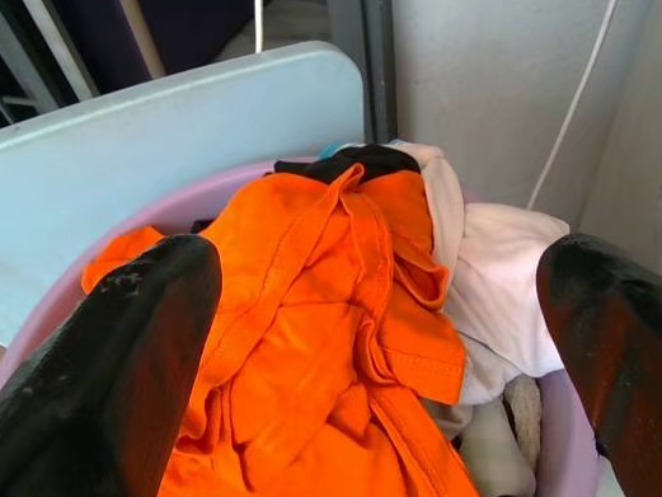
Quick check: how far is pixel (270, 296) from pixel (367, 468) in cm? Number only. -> 9.0
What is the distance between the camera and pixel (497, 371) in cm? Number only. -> 27.6
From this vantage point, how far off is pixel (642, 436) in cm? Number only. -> 7.2
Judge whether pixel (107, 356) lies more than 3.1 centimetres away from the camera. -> Yes.
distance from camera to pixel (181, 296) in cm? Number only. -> 8.4
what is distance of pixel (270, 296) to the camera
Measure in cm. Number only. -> 25.4
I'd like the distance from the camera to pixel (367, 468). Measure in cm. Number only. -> 22.8
